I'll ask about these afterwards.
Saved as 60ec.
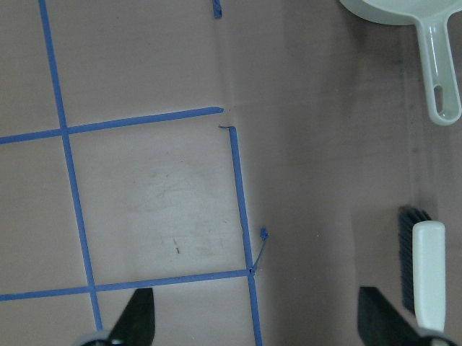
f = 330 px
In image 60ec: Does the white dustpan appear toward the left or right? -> right
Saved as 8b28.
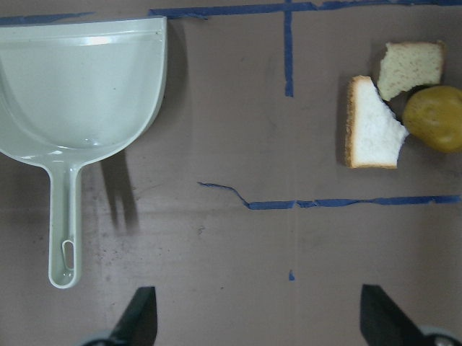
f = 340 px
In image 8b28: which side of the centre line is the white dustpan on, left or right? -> left
